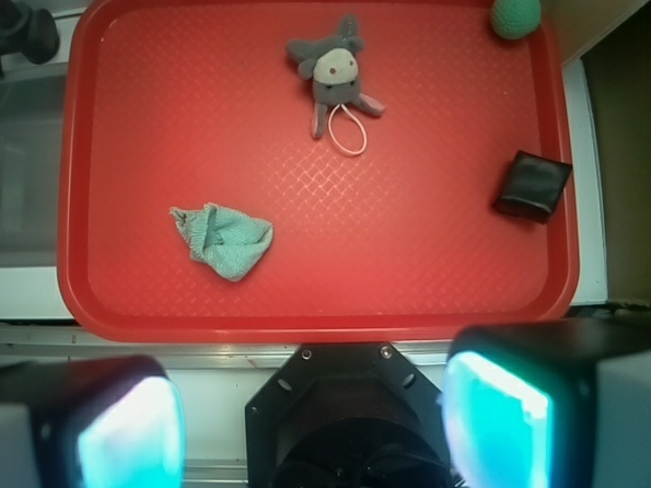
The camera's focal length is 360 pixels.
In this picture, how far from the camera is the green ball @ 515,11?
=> 28.3 cm
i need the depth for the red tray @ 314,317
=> 28.7 cm
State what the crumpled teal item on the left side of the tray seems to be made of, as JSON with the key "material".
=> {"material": "fabric"}
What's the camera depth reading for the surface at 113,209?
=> 29.1 cm
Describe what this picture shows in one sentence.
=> A red tray seen from above holds a grey plush animal with a string loop, a crumpled teal cloth, a black block and a green textured ball, with a gripper's glowing fingers at the bottom of the view.
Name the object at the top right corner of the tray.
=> A green textured ball
